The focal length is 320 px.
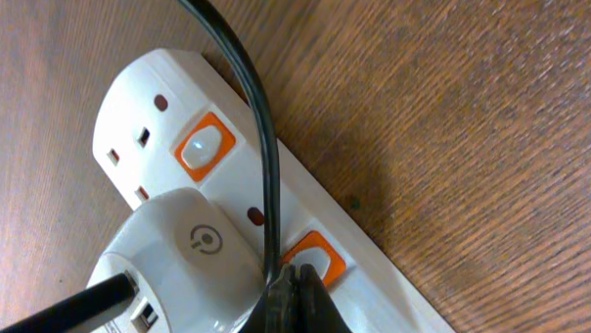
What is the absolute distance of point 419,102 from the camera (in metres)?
0.096

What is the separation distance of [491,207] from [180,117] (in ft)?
0.347

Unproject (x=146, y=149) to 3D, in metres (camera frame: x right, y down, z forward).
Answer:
(-0.058, -0.007, 0.124)

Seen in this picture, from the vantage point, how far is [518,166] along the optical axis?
87 mm

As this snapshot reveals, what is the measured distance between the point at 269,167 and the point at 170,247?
0.112 feet

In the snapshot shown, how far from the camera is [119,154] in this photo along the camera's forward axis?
0.134m

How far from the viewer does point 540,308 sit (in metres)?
0.091

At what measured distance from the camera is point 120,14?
15.8 cm

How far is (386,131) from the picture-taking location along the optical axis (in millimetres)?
103

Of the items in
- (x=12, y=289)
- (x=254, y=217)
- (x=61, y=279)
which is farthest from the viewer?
(x=12, y=289)

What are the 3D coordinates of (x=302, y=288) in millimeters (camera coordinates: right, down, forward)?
(2, 29, 76)

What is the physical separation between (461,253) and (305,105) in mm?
71

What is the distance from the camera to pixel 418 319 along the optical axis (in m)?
0.095

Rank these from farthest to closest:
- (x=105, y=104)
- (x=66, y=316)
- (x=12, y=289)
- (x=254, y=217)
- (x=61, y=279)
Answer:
(x=12, y=289)
(x=61, y=279)
(x=105, y=104)
(x=254, y=217)
(x=66, y=316)

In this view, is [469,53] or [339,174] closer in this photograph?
[469,53]

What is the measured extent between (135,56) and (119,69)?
1.6 cm

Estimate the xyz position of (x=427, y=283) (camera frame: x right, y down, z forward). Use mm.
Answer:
(44, 39, 107)

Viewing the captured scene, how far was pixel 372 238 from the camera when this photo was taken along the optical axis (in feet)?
0.371

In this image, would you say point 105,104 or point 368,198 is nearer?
point 368,198

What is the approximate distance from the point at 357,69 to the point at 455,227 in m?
0.059

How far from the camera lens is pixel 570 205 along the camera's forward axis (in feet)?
0.272

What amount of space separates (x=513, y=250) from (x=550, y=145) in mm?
32

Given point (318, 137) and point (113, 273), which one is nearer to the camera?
point (113, 273)
